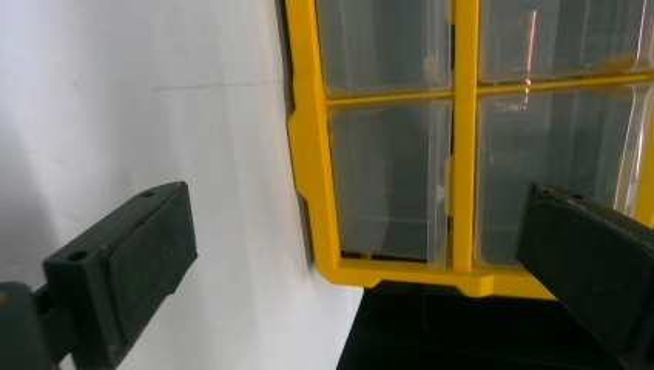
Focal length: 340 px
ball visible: N
depth of pixel (360, 105) (cm): 21.9
camera-to-organizer at (463, 154) distance (cm): 20.6
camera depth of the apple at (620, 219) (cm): apple not visible
true distance pixel (600, 30) to pixel (586, 34) (cm): 0.6
